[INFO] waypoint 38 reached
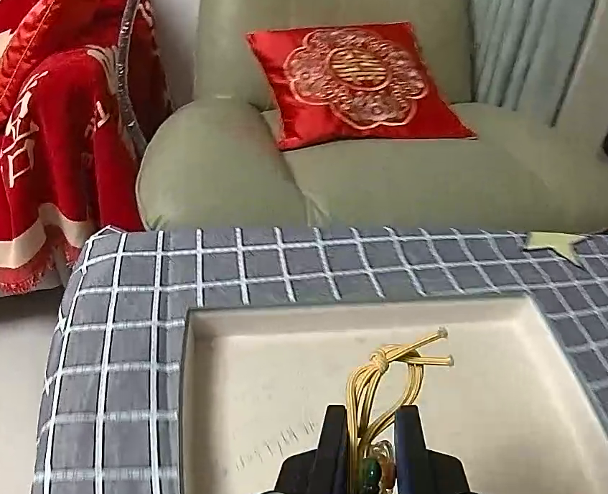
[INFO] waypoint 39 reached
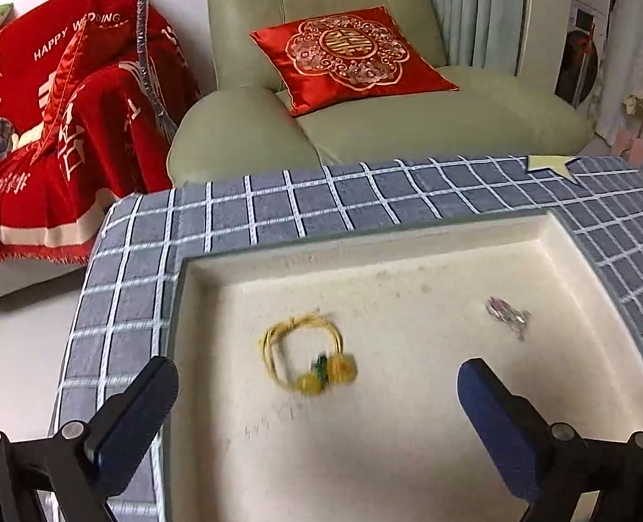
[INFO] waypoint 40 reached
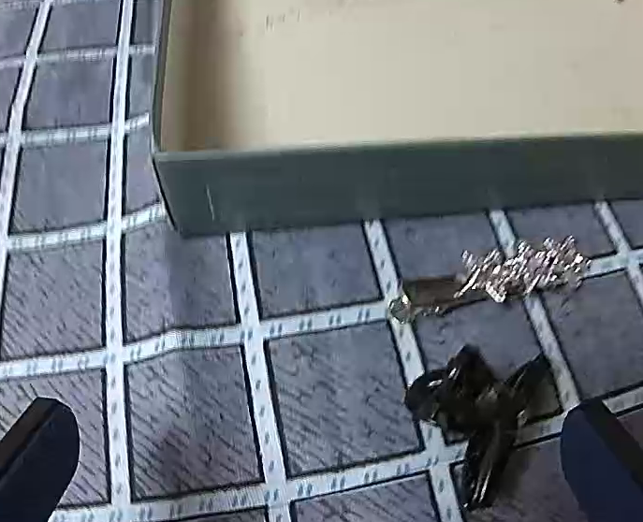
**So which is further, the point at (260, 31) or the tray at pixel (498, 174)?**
The point at (260, 31)

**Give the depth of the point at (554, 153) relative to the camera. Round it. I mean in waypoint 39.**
58 centimetres

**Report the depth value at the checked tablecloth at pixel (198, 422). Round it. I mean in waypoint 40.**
14 centimetres

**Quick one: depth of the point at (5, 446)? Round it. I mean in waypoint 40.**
9 centimetres

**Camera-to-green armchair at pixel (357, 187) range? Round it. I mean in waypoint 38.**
72 centimetres

